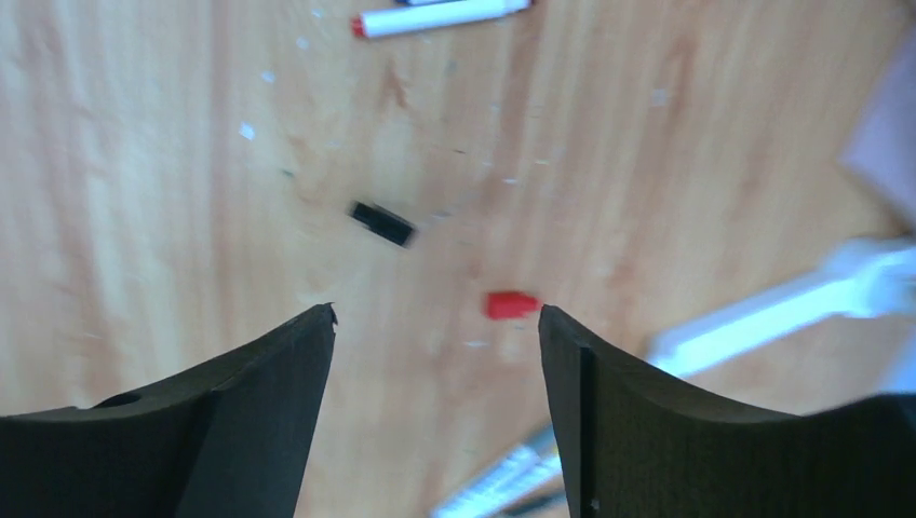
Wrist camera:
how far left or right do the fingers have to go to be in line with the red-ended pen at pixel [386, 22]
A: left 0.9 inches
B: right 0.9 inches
A
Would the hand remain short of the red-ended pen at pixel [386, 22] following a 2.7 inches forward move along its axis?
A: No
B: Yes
B
